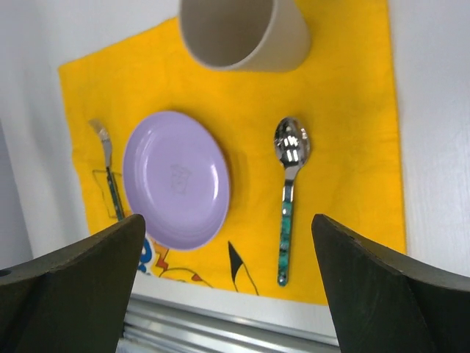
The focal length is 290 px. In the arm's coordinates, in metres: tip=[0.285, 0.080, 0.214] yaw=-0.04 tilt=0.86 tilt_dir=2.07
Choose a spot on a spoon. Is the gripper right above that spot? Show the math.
Spoon: at (291, 139)
Going straight down, the gripper lands at: (322, 172)
Error right in the image ≈ -0.030 m
Error up in the image ≈ 0.036 m
Image right, in the arm's axes = (cos(yaw), sin(yaw)) = (cos(-0.04), sin(-0.04)) = (0.999, -0.040)
Image up, in the arm's axes = (-sin(yaw), cos(yaw)) = (0.040, 0.999)
Move = error right * image right + error up * image up = -0.030 * (0.999, -0.040) + 0.036 * (0.040, 0.999) = (-0.029, 0.037) m
Goal = tip + move = (0.285, 0.080) + (-0.029, 0.037) = (0.256, 0.117) m
Length of the move = sqrt((-0.029)^2 + 0.037^2) = 0.047 m
Lined up (within 0.02 m)? 0.047 >= 0.02, so no
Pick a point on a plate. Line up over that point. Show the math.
Plate: at (177, 184)
Going straight down, the gripper lands at: (322, 172)
Error right in the image ≈ -0.208 m
Error up in the image ≈ -0.033 m
Image right, in the arm's axes = (cos(yaw), sin(yaw)) = (cos(-0.04), sin(-0.04)) = (0.999, -0.040)
Image up, in the arm's axes = (-sin(yaw), cos(yaw)) = (0.040, 0.999)
Move = error right * image right + error up * image up = -0.208 * (0.999, -0.040) + (-0.033) * (0.040, 0.999) = (-0.209, -0.025) m
Goal = tip + move = (0.285, 0.080) + (-0.209, -0.025) = (0.076, 0.055) m
Length of the move = sqrt((-0.209)^2 + (-0.025)^2) = 0.210 m
Lined up before moving (within 0.02 m)? 0.210 >= 0.02, so no
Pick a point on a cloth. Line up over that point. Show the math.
Cloth: at (340, 92)
Going straight down, the gripper lands at: (322, 172)
Error right in the image ≈ 0.015 m
Error up in the image ≈ 0.086 m
Image right, in the arm's axes = (cos(yaw), sin(yaw)) = (cos(-0.04), sin(-0.04)) = (0.999, -0.040)
Image up, in the arm's axes = (-sin(yaw), cos(yaw)) = (0.040, 0.999)
Move = error right * image right + error up * image up = 0.015 * (0.999, -0.040) + 0.086 * (0.040, 0.999) = (0.018, 0.085) m
Goal = tip + move = (0.285, 0.080) + (0.018, 0.085) = (0.303, 0.165) m
Length of the move = sqrt(0.018^2 + 0.085^2) = 0.087 m
Lined up before moving (within 0.02 m)? 0.087 >= 0.02, so no
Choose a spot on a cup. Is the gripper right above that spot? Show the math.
Cup: at (229, 34)
Going straight down, the gripper lands at: (322, 172)
Error right in the image ≈ -0.072 m
Error up in the image ≈ 0.133 m
Image right, in the arm's axes = (cos(yaw), sin(yaw)) = (cos(-0.04), sin(-0.04)) = (0.999, -0.040)
Image up, in the arm's axes = (-sin(yaw), cos(yaw)) = (0.040, 0.999)
Move = error right * image right + error up * image up = -0.072 * (0.999, -0.040) + 0.133 * (0.040, 0.999) = (-0.067, 0.136) m
Goal = tip + move = (0.285, 0.080) + (-0.067, 0.136) = (0.218, 0.216) m
Length of the move = sqrt((-0.067)^2 + 0.136^2) = 0.152 m
Lined up (within 0.02 m)? 0.152 >= 0.02, so no
